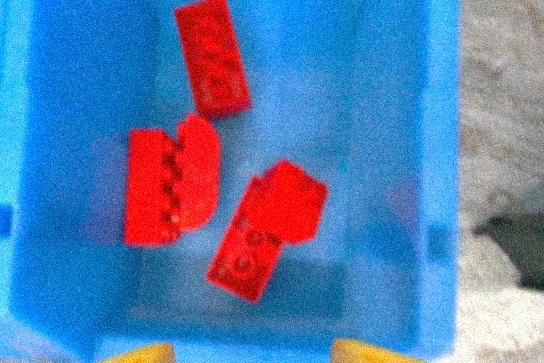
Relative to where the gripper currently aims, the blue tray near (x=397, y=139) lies 5.5 centimeters to the right and 4.2 centimeters up.
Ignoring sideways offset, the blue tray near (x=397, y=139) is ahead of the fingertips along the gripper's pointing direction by 6.7 centimeters.
